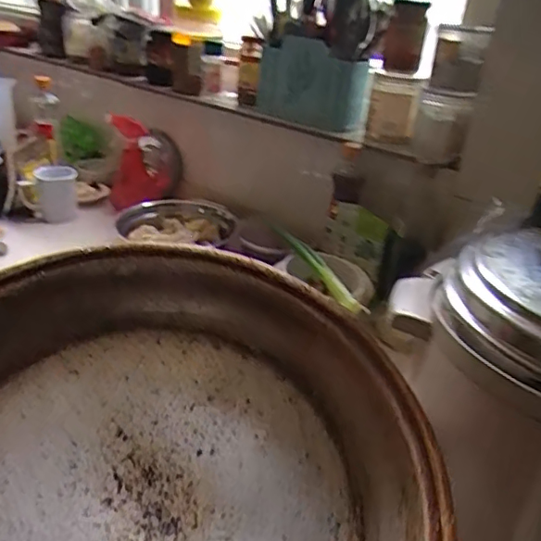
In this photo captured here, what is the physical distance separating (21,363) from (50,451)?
66mm

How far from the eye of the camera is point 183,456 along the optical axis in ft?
1.158

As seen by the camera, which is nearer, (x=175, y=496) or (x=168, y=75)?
(x=175, y=496)

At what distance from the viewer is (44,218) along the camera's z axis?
40.34 inches

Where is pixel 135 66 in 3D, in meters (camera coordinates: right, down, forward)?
(-0.267, -0.405, 1.087)

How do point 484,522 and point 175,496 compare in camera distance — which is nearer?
point 175,496

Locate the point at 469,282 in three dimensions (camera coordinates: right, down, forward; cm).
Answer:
(16.4, 1.0, 45.1)

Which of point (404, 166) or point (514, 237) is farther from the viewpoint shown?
point (404, 166)

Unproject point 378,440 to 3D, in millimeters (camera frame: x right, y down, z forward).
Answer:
(70, 110, 354)

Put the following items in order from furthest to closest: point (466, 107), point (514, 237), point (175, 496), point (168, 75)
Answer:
point (168, 75) > point (466, 107) > point (514, 237) > point (175, 496)

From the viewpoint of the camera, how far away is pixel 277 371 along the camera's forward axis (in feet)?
1.325

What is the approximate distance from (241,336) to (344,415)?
95 mm

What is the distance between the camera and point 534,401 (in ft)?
1.212

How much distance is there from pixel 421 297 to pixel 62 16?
104.1 cm

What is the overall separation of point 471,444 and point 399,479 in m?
0.112

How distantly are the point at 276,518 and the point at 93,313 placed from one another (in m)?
0.188

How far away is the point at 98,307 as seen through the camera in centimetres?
39.6

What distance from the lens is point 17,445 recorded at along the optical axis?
333 millimetres

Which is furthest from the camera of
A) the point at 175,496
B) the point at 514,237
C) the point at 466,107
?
the point at 466,107

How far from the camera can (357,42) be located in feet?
2.593

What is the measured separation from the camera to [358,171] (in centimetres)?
82.4

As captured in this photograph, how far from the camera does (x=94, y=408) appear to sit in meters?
0.360

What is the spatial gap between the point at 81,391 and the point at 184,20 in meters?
0.780
